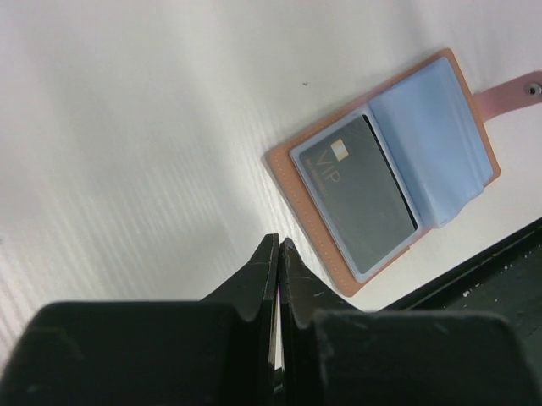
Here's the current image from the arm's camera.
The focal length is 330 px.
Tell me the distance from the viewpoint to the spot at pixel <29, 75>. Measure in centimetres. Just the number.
15.1
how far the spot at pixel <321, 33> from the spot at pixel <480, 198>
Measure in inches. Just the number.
6.7
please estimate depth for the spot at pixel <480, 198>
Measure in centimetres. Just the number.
25.1
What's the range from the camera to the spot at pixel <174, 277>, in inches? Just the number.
6.9
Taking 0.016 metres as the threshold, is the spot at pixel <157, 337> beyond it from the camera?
yes
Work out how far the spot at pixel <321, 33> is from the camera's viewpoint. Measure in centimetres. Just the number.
19.9
